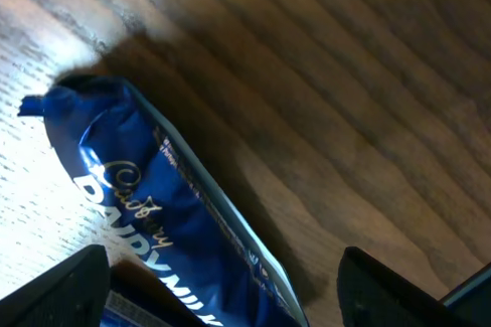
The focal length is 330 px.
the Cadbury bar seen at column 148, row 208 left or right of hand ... Left
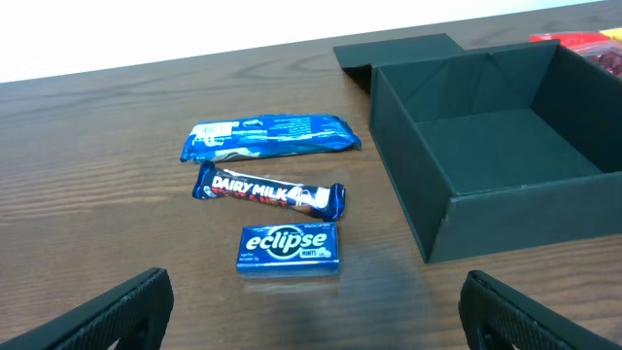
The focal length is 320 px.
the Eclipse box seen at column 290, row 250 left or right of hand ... Left
